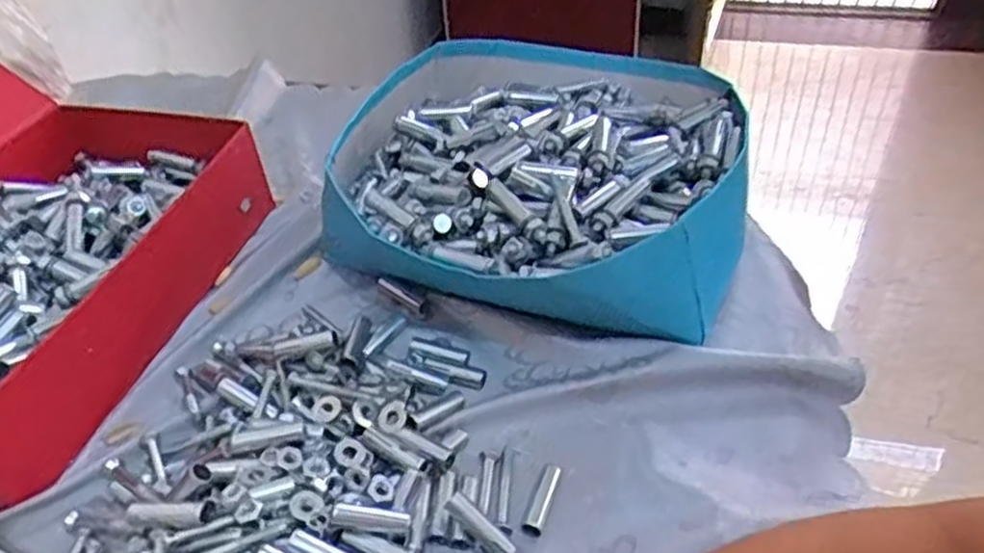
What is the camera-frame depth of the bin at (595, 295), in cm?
56.2
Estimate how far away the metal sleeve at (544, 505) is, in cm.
41.0
